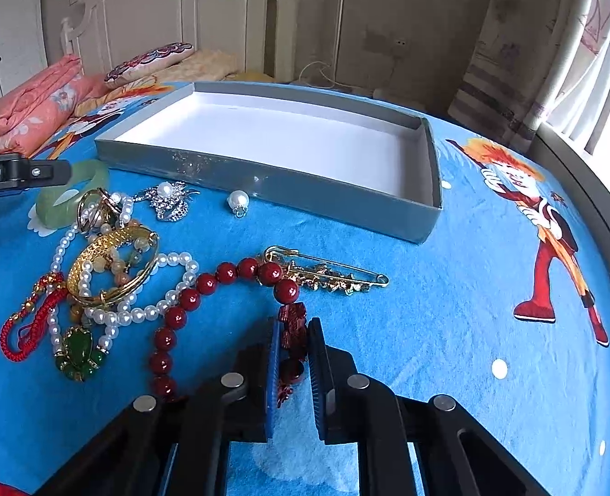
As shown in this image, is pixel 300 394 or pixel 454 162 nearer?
pixel 300 394

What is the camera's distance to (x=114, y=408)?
0.296 ft

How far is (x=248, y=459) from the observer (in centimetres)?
8.8

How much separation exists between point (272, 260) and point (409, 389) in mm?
98

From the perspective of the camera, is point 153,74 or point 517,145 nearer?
point 517,145

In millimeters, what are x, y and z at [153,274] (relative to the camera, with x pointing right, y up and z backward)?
(-85, -15, -141)

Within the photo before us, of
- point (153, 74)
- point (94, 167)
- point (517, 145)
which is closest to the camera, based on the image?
point (94, 167)

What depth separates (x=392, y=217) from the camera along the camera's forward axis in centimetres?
16.6

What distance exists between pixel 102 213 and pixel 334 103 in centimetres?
25.3

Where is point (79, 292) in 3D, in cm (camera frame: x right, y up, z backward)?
(-12.2, -2.3, -11.5)

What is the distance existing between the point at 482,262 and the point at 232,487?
20.1cm

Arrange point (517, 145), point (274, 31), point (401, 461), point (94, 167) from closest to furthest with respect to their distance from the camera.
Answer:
point (401, 461)
point (94, 167)
point (517, 145)
point (274, 31)

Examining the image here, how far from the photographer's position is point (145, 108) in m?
0.239

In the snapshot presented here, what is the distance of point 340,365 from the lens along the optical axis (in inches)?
3.23

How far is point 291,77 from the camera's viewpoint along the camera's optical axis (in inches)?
37.93

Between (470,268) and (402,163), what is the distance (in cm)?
12.1

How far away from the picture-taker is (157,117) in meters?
0.260

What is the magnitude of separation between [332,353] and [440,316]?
0.277ft

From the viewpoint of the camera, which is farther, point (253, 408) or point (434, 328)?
point (434, 328)

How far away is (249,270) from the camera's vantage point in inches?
5.58

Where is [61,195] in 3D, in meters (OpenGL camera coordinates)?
(-0.229, 0.053, -0.187)

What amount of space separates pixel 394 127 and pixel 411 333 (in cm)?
23.2

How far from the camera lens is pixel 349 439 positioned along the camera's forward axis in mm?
60
